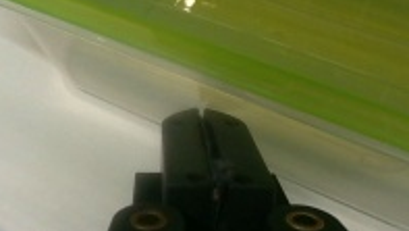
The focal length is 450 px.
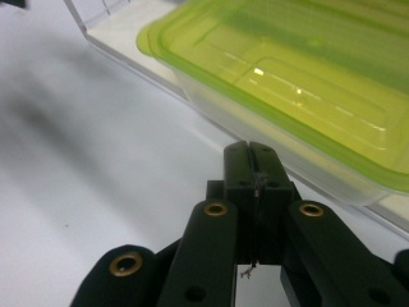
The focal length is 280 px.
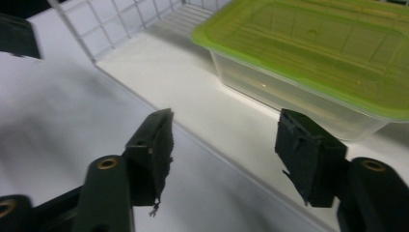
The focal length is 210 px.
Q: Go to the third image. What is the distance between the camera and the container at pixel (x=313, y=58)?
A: ~201mm
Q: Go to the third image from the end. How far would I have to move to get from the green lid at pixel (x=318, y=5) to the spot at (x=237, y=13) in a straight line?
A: ~28mm
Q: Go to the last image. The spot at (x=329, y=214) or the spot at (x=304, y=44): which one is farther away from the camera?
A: the spot at (x=304, y=44)
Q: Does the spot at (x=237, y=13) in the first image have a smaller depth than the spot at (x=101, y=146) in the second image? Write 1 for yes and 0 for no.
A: 1
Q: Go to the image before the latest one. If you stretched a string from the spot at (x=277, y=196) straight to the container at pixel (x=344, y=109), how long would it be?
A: ~116mm
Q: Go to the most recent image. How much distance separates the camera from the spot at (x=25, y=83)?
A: ~252mm
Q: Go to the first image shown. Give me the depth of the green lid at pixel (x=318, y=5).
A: ~163mm
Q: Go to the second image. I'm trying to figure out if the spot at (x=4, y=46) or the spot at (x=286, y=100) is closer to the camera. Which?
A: the spot at (x=286, y=100)
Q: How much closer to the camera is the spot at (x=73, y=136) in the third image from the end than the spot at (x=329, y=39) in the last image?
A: 70mm
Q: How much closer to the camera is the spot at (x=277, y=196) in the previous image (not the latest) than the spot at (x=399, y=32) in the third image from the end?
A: 80mm
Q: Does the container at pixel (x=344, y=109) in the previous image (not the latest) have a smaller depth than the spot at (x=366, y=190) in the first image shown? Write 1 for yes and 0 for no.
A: 0
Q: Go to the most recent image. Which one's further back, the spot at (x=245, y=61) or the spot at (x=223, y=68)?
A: the spot at (x=223, y=68)
